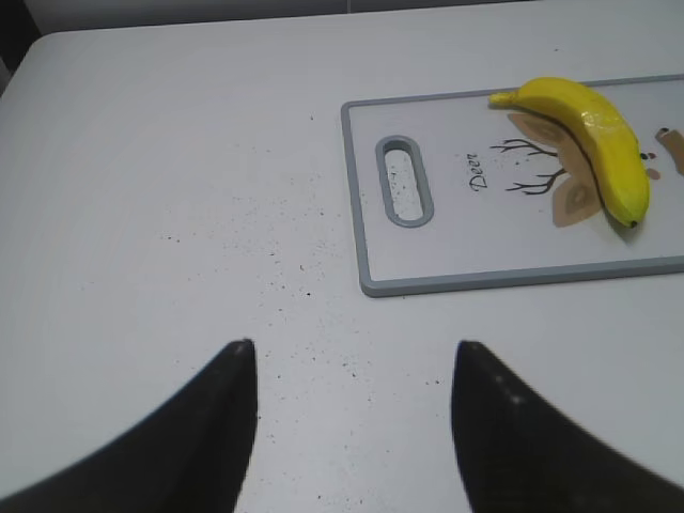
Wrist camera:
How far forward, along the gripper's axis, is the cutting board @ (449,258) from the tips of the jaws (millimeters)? 270
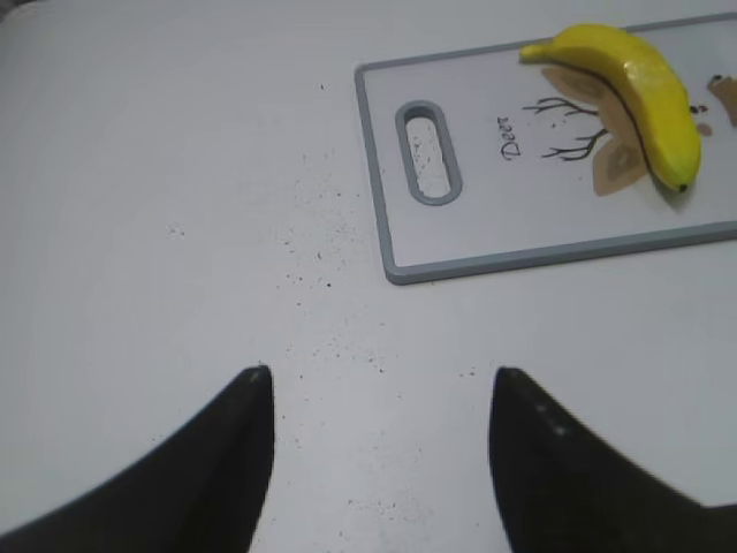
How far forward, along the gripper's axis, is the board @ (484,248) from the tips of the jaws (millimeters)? 265
